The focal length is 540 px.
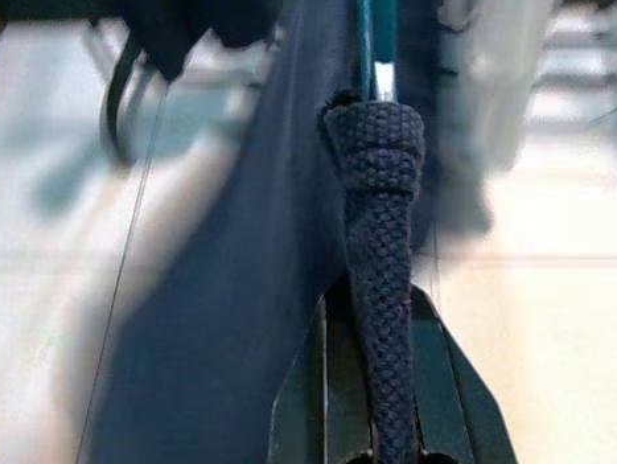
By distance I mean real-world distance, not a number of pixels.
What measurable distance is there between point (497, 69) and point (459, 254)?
0.354 metres

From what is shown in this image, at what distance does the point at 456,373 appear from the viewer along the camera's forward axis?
2.88 inches

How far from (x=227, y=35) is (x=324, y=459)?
31.90 inches

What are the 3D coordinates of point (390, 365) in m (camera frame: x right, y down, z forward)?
(0.011, 0.017, 0.070)

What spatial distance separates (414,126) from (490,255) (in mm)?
894

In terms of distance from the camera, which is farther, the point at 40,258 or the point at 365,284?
the point at 40,258

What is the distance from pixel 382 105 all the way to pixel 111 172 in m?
1.017

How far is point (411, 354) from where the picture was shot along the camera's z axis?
0.238 feet

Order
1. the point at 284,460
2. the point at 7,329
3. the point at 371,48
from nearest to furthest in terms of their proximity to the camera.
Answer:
the point at 284,460 → the point at 371,48 → the point at 7,329

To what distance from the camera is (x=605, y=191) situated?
0.969 m

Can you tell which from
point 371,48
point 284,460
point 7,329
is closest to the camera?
point 284,460

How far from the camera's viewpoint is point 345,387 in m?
0.070

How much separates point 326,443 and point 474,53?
68.5cm

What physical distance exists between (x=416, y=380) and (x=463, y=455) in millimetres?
11

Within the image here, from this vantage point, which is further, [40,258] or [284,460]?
[40,258]

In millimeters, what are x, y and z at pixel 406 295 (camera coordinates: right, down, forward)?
(13, 9, 74)

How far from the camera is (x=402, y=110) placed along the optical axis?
7.9 centimetres

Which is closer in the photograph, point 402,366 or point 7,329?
point 402,366

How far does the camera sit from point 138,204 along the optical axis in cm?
98.4

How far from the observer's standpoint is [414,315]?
80mm

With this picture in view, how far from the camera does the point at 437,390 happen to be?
0.071 metres

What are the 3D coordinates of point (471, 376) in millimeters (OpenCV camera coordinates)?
(22, 20, 73)

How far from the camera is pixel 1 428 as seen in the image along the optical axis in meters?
0.840
